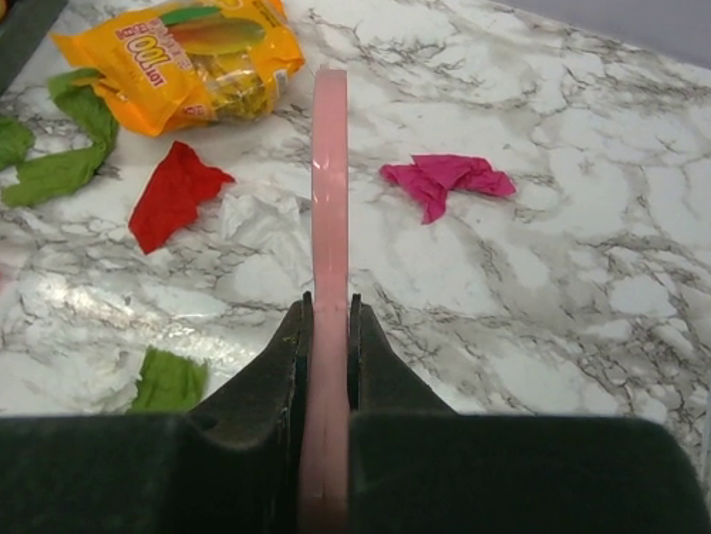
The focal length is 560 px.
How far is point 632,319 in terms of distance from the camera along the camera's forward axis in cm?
48.7

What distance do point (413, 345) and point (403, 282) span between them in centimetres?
5.5

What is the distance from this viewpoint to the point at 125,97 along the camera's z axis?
480mm

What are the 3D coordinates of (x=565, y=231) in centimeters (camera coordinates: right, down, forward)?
(19.3, -3.3, 51.1)

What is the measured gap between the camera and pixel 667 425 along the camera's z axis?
461 mm

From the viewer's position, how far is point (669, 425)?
1.513 ft

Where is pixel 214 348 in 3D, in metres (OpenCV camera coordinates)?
(-0.118, 0.068, 0.472)

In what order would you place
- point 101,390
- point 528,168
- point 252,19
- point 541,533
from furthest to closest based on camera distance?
1. point 528,168
2. point 252,19
3. point 101,390
4. point 541,533

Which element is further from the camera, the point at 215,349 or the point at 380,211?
the point at 380,211

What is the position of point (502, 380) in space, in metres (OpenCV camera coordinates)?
(0.123, 0.095, 0.470)

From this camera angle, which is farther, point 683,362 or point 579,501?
point 683,362

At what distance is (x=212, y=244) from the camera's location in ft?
1.639

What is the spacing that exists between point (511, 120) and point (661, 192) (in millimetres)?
159

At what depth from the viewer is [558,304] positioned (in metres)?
0.490

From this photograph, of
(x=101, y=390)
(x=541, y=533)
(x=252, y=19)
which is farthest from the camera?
(x=252, y=19)

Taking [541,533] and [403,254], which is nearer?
[541,533]

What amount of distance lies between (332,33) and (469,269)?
0.286m

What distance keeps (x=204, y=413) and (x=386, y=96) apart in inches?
20.15

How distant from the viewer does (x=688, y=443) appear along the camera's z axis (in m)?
0.457

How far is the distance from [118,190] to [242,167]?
115 mm

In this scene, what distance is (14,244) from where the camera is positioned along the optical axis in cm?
49.5

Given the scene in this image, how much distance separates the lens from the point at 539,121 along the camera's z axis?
546 mm

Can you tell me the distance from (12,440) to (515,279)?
49.1cm
